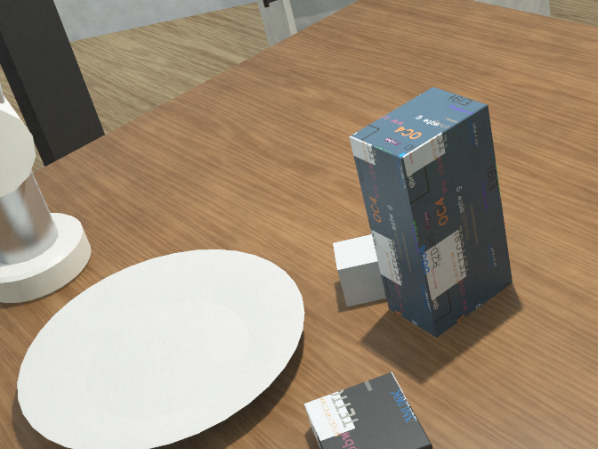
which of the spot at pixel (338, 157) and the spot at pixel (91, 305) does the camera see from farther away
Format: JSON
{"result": "spot at pixel (338, 157)"}
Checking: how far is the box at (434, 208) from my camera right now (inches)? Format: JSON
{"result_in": 30.2}
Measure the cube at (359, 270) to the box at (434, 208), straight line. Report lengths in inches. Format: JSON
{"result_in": 4.8}
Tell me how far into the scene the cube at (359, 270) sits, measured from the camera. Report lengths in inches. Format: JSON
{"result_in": 34.0}
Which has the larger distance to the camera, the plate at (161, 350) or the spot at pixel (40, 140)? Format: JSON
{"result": "spot at pixel (40, 140)"}
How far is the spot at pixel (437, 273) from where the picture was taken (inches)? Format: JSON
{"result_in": 31.3}
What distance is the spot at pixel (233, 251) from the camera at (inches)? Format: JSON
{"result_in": 37.7}
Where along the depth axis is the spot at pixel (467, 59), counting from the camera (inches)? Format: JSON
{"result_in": 48.7}
